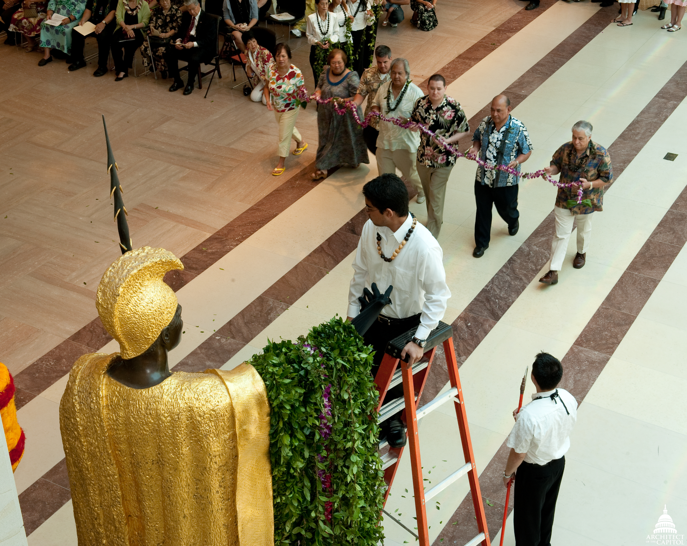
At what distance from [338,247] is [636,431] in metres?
3.03

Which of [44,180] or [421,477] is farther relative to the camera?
[44,180]

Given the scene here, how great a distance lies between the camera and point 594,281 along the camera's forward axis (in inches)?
248

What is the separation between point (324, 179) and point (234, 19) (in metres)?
3.66

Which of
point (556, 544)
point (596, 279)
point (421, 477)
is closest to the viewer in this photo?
point (421, 477)

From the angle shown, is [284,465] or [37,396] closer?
[284,465]

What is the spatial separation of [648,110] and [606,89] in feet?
2.29

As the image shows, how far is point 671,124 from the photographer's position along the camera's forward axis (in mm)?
8570

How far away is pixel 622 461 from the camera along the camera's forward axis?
4.73 metres

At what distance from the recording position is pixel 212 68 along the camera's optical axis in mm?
10781

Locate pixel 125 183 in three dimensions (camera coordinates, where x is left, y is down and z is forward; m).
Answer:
(2.32, -0.95, 7.94)

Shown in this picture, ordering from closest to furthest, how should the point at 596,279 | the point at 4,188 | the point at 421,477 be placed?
the point at 421,477 < the point at 596,279 < the point at 4,188

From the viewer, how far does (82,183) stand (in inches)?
313

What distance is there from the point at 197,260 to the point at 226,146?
231 centimetres

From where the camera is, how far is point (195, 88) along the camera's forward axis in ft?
33.2

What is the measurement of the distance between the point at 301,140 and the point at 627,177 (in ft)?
11.5

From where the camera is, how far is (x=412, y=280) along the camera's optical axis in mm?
3650

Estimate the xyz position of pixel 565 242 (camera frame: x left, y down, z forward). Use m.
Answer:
(-1.82, -0.25, 6.14)

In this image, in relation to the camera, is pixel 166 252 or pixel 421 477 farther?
pixel 421 477

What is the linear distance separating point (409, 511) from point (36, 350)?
10.4 ft

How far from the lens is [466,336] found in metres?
5.77

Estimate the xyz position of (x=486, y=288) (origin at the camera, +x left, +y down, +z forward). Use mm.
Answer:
(-1203, 127, 6273)

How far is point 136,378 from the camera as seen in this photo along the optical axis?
2383 millimetres
